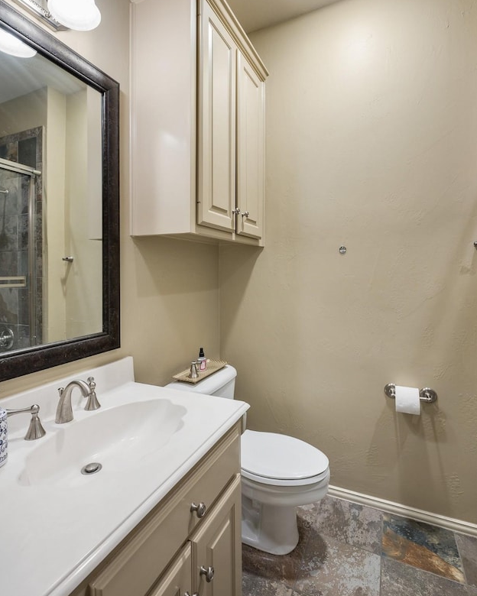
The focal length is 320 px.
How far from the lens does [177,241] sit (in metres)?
1.60

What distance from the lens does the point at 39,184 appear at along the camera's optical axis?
0.96 meters

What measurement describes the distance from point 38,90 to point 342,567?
210cm

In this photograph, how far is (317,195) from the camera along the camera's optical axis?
1.74 meters

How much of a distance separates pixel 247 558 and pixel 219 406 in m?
0.89

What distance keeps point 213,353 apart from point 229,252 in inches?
25.2

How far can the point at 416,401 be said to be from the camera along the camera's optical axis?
1510 mm

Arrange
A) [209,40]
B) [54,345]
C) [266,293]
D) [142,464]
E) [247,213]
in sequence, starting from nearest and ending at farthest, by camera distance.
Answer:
[142,464], [54,345], [209,40], [247,213], [266,293]

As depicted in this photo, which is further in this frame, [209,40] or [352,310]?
[352,310]

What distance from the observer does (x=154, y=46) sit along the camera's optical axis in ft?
4.01

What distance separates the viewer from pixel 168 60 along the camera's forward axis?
1.19 m

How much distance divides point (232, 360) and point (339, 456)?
0.81 metres

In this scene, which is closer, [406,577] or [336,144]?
[406,577]

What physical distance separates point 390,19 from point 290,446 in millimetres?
2151

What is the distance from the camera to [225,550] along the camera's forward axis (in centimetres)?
94

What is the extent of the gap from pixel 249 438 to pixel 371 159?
155 centimetres

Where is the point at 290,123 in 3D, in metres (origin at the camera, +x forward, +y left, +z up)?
(1.80, -0.29, 1.00)

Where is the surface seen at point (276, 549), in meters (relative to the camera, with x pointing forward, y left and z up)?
(1.42, -0.17, -1.12)

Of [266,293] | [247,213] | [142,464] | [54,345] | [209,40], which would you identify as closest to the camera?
[142,464]

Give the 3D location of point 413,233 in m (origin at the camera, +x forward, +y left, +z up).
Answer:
(1.56, -0.86, 0.32)

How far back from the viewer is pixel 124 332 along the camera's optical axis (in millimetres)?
1281

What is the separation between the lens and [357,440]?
1722 millimetres

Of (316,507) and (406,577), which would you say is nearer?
(406,577)
